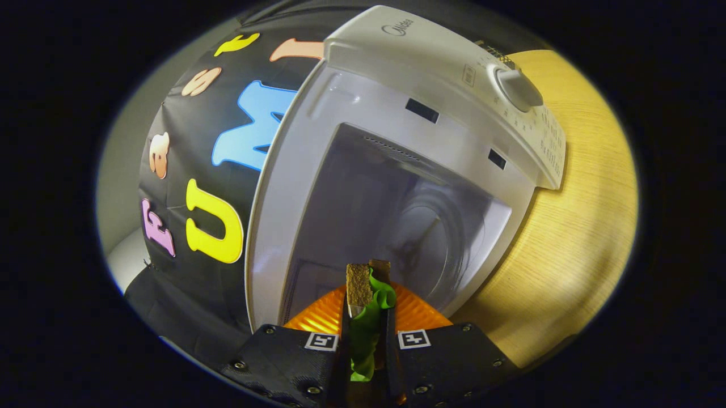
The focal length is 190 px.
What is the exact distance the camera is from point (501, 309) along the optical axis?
0.426ft

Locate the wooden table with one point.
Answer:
(573, 238)

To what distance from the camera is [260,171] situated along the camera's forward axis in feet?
1.617

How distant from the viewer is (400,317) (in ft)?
0.282

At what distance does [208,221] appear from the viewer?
19.95 inches

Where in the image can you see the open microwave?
(431, 130)

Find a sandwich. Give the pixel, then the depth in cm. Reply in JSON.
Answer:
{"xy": [366, 306], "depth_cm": 9.5}

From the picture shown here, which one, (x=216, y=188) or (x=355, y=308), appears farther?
(x=216, y=188)

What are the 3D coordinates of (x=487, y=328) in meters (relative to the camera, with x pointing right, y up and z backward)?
(0.132, -0.148, -0.130)

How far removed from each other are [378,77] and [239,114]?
61.7cm

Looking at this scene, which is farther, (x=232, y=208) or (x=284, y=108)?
(x=232, y=208)

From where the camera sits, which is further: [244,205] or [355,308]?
[244,205]

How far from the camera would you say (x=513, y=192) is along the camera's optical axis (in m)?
0.128

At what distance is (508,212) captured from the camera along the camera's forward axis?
137 millimetres

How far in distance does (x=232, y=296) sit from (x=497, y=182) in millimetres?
959

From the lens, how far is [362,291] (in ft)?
0.348

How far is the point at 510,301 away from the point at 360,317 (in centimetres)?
15.9

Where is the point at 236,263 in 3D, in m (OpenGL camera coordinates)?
(-0.500, -0.230, -0.553)

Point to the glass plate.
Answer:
[431,249]

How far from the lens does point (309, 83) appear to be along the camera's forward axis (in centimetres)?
7.5

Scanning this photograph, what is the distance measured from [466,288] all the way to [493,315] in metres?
0.055
